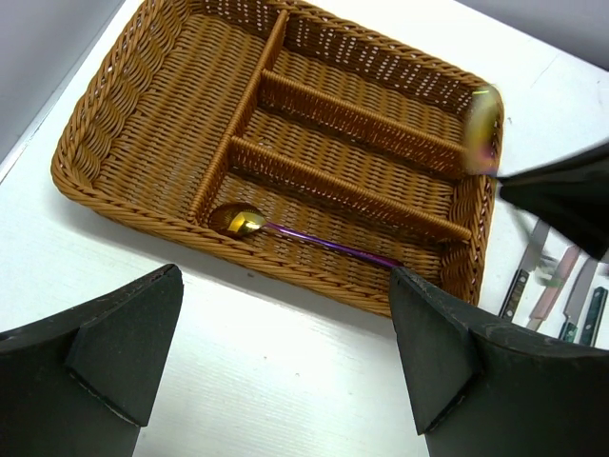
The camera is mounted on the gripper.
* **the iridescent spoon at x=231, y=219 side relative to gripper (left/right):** Left
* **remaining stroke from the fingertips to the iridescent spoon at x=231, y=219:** 0.156 meters
